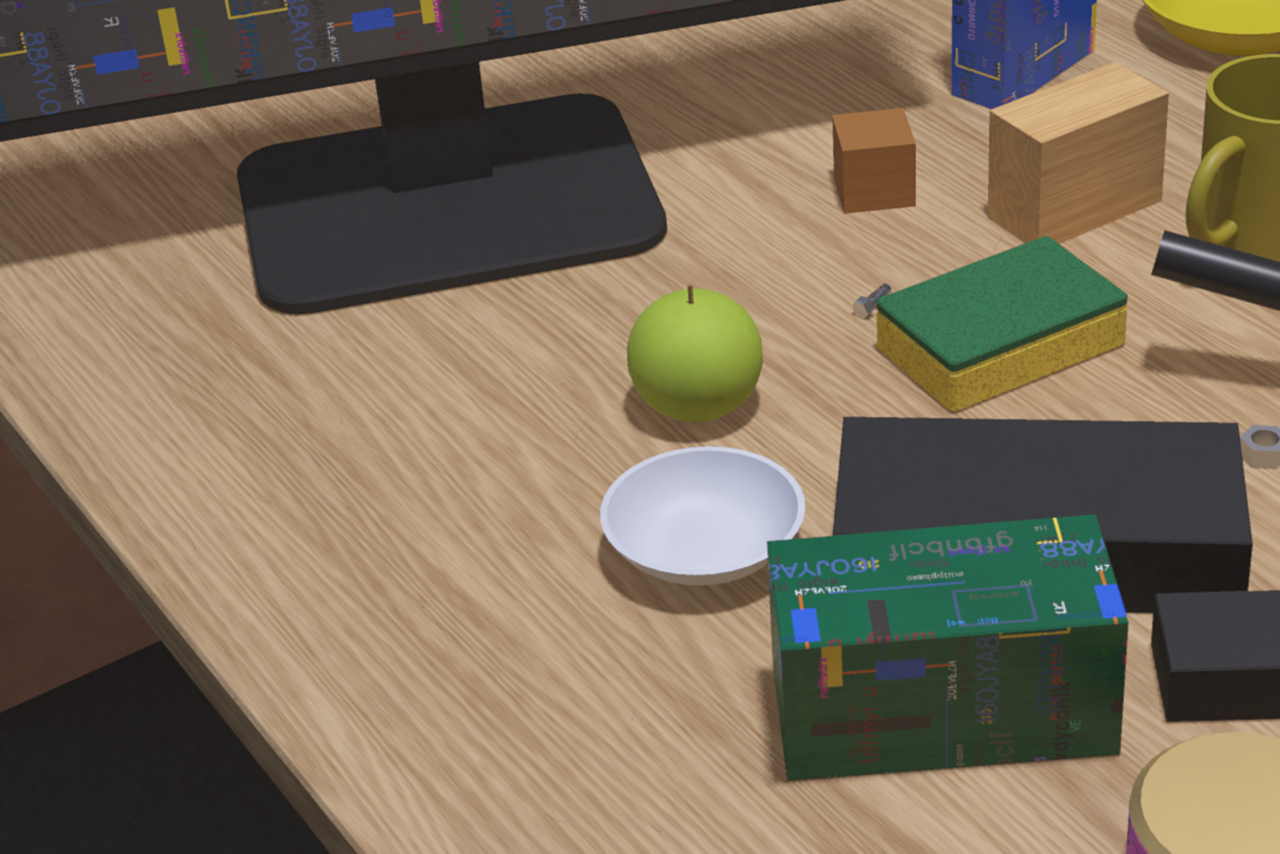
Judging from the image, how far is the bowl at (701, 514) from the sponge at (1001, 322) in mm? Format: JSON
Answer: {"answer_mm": 180}
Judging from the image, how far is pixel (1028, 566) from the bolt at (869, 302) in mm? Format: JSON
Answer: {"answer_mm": 295}
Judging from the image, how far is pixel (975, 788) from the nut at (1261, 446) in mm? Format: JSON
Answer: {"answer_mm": 248}
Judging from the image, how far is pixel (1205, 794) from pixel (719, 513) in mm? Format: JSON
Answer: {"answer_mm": 284}
